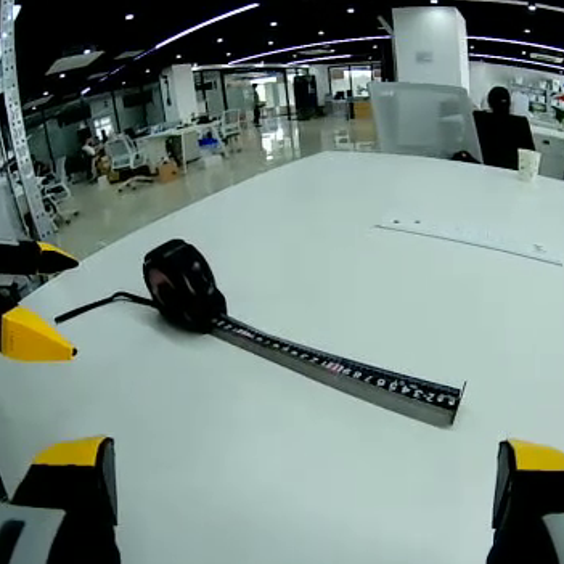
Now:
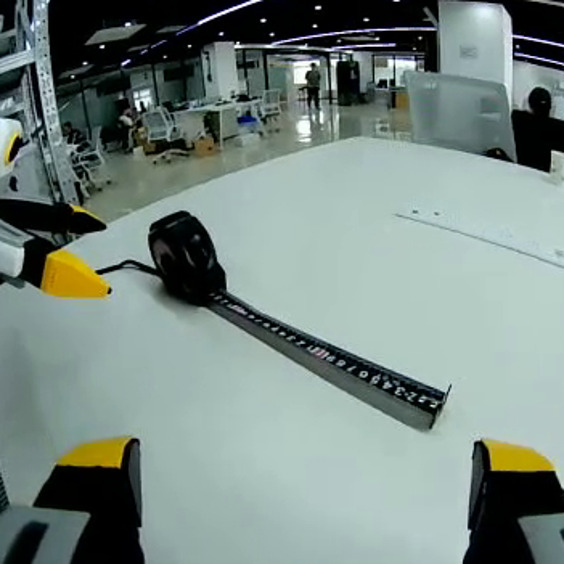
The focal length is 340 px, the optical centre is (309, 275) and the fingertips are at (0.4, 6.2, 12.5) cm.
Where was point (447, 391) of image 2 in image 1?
[463, 388]
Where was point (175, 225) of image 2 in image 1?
[173, 254]
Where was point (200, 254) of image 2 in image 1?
[200, 281]
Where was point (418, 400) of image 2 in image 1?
[437, 400]
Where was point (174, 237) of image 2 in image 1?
[172, 265]
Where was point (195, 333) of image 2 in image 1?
[200, 359]
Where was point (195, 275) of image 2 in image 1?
[196, 302]
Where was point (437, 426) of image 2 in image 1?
[457, 422]
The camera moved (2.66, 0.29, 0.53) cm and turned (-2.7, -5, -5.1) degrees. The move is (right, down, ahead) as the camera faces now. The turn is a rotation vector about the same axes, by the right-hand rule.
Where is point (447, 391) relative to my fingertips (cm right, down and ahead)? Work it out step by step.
Match in image 1: (463, 388)
Lens distortion: too large to triangulate
Estimated depth ≈ 19.7 cm
Right of the camera ≈ 8.9 cm
Down from the camera ≈ 7.5 cm
Offset = (right, down, depth) - fingertips = (8.9, 7.5, 19.7) - (0.4, 6.2, 12.5) = (8.5, 1.3, 7.2) cm
Would the fingertips close on that exact spot? no
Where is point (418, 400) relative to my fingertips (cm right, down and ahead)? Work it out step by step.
Match in image 1: (437, 400)
Lens distortion: large, but it mostly cancels out here
With the camera's turn undone = (437, 400) rotated by (2.7, 5, 5.1) degrees = (458, 399)
Parallax in x = 458 - 418 = 40 px
Pixels from centre = 458 - 309 = 149 px
Depth = (focal length * move right - pixels from centre * move ahead) / parallax = (340 * 2.66 - 149 * 0.53) / 40 = (904.4 - 78.97) / 40 = 825.43 / 40 = 20.6 cm
Right of the camera ≈ 7.2 cm
Down from the camera ≈ 8.3 cm
Offset = (right, down, depth) - fingertips = (7.2, 8.3, 20.6) - (0.4, 6.2, 12.5) = (6.8, 2.1, 8.1) cm
Would the fingertips close on that exact spot? no
